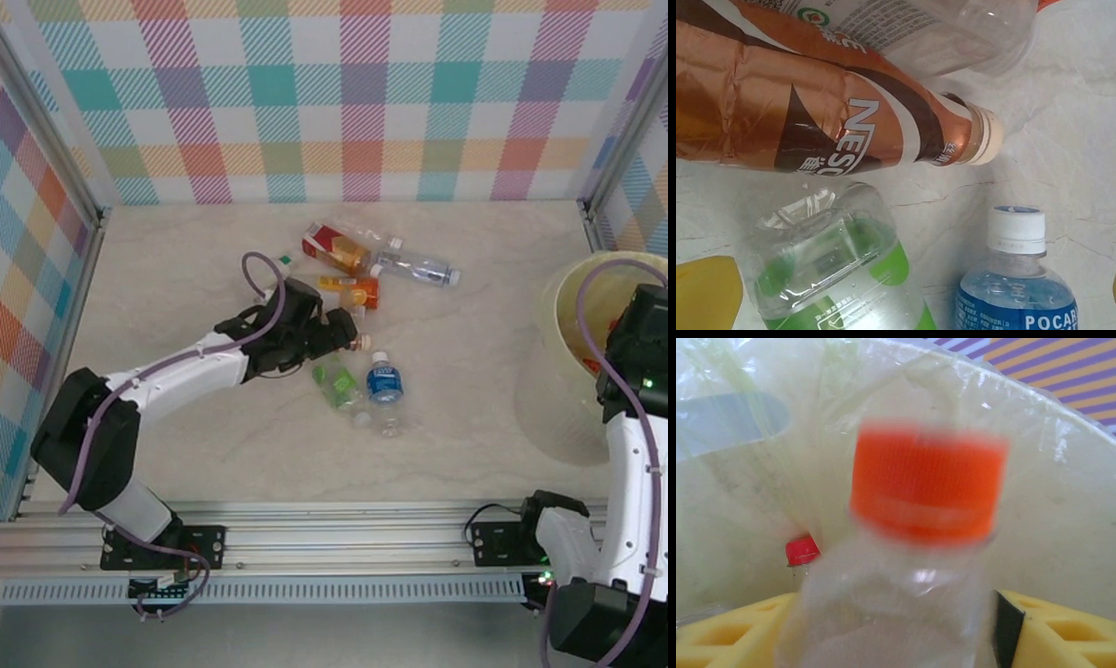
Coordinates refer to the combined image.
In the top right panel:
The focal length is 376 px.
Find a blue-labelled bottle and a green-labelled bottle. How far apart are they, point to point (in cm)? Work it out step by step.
Blue-labelled bottle: at (1018, 310), depth ≈ 17.4 cm
Green-labelled bottle: at (839, 281), depth ≈ 12.8 cm
Offset across the image ≈ 8.0 cm
Depth offset = 17.4 - 12.8 = 4.6 cm
Distance = √(offset across the image² + depth offset²) = √(8.0² + 4.6²) = 9.2 cm
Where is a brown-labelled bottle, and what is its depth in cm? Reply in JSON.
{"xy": [815, 114], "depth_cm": 12.1}
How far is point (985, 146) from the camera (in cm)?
19.3
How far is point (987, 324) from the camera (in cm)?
17.7
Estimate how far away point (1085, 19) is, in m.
0.283
